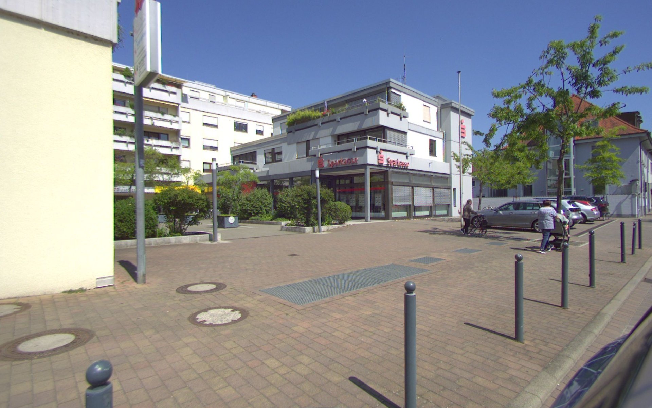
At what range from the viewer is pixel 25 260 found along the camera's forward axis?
483cm

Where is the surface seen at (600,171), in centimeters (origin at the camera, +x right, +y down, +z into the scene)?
(2201, -218, 2660)

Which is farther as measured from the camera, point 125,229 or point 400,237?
point 400,237

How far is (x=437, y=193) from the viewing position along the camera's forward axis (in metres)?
26.7

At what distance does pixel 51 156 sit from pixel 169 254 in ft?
15.3

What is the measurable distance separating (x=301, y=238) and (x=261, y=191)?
14.3 m

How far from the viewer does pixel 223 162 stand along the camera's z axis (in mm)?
41422

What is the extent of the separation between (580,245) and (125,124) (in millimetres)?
37459

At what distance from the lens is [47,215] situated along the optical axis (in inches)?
198

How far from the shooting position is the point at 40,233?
4958mm

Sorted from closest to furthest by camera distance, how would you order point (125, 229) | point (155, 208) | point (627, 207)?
1. point (125, 229)
2. point (155, 208)
3. point (627, 207)

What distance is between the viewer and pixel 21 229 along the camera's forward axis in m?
4.82

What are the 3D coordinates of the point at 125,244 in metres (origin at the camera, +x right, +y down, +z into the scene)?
(-6.37, 1.39, 10.95)

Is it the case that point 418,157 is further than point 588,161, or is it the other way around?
point 588,161

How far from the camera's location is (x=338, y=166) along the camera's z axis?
22477 mm

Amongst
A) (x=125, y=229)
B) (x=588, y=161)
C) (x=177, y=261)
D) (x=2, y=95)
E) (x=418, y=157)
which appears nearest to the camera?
(x=2, y=95)

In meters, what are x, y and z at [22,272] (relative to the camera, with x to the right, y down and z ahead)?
(-4.26, 0.99, 4.79)

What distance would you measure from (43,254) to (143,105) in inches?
106

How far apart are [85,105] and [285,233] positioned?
11.2m

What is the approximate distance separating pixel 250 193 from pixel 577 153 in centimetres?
3207

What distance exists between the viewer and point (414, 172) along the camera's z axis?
24.4 m

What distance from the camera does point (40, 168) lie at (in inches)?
196

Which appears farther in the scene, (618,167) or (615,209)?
(615,209)
